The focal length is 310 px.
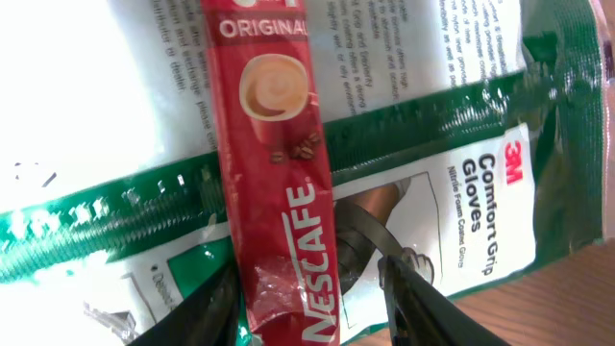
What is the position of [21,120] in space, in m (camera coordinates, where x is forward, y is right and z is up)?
(0.075, -0.069, 0.012)

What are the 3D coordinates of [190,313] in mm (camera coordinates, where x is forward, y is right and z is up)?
(63, -23, -29)

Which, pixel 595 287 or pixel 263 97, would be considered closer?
pixel 263 97

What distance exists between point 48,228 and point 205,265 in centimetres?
3.9

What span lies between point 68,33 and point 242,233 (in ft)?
0.212

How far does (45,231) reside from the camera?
0.077 meters

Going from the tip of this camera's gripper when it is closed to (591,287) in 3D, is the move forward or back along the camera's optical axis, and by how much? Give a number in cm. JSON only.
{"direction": "forward", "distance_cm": 6.7}

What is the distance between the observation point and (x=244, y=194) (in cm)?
7.9

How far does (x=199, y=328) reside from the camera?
0.201ft

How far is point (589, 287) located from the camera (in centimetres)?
16.1

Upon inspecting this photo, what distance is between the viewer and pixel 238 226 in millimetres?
81

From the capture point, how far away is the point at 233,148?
0.077 meters

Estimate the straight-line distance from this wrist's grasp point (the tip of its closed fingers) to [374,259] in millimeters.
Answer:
27

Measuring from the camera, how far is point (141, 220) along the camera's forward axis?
0.268 feet

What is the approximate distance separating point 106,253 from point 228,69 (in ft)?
0.188

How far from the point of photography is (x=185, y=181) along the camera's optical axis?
0.082 metres

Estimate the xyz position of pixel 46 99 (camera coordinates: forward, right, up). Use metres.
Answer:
(0.076, -0.063, 0.018)

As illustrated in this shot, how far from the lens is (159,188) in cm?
8.2

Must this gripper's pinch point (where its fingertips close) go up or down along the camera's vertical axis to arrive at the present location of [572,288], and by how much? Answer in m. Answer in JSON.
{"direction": "down", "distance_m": 0.025}

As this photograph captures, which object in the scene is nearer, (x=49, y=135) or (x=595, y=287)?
(x=49, y=135)

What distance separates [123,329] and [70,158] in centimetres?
4.8

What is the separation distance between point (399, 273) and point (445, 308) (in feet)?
0.058

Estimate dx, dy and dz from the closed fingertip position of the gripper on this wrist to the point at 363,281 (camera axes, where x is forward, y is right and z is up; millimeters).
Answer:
(11, 20, -2)
